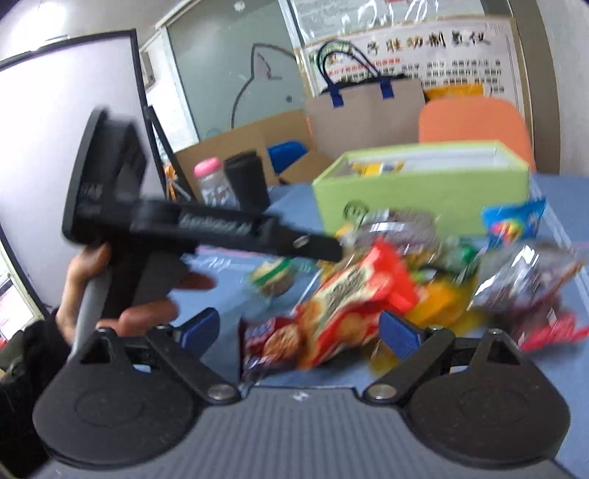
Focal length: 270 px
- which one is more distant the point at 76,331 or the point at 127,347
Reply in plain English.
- It's the point at 76,331.
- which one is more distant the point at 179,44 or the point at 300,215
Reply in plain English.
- It's the point at 179,44.
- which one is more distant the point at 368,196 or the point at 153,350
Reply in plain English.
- It's the point at 368,196.
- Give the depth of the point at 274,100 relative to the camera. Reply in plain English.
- It's 1.280 meters away.
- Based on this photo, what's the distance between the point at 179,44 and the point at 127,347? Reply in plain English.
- Around 1.954 meters.
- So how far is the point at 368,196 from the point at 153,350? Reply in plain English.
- Around 0.312 meters, point to point.
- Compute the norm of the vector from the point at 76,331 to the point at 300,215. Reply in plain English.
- Straight line: 0.422 meters.
